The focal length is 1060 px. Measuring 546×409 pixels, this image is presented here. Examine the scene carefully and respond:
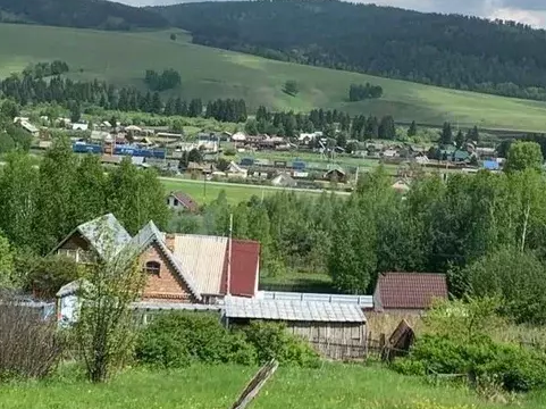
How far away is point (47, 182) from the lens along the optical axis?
7165 cm

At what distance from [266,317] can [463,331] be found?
960 cm

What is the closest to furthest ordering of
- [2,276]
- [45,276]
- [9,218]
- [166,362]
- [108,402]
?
1. [108,402]
2. [166,362]
3. [2,276]
4. [45,276]
5. [9,218]

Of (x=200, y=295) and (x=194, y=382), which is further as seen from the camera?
(x=200, y=295)

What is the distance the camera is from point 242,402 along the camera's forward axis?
25.3 ft

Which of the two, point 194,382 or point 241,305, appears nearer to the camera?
point 194,382

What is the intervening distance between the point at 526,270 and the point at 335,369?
1136 inches

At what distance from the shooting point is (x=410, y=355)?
37479 millimetres

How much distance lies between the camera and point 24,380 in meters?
27.3

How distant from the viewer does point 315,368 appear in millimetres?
37382

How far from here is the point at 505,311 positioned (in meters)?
53.1

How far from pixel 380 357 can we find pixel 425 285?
24.7m

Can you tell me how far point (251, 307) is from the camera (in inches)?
1927

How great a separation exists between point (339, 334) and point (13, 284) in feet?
48.0

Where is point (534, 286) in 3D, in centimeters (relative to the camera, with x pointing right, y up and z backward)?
(1503, -474, -6047)

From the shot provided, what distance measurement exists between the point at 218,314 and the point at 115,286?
18606 mm

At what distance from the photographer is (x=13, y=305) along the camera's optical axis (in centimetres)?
2900

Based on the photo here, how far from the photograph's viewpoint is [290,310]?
48832 mm

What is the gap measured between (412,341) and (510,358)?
41.3ft

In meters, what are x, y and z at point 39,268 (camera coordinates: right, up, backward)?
(-11.71, -3.22, -53.29)

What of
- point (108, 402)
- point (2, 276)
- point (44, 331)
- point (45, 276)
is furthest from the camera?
point (45, 276)

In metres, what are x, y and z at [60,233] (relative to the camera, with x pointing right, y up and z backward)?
(-14.27, -1.95, -71.47)

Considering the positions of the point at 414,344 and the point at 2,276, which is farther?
the point at 2,276
